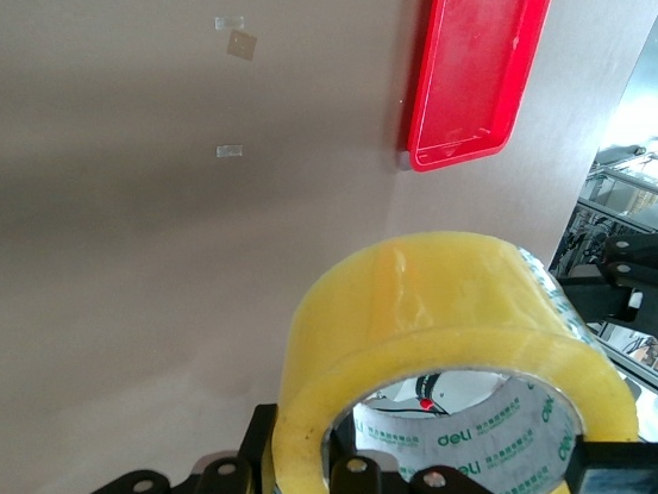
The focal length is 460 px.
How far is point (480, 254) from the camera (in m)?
0.138
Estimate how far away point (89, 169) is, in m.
0.438
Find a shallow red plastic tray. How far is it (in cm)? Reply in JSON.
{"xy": [489, 7], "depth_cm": 68.1}
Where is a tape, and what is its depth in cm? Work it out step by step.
Pixel: (423, 304)
Endpoints: (282, 378), (622, 380)
Size in the image = √((622 − 282)² + (380 − 378)²) = 340 px
Actual size ≈ 9.6 cm
Distance = focal length × actual size ÷ size in the image = 460 × 9.6 ÷ 340 = 13.0 cm
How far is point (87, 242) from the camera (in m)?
0.470
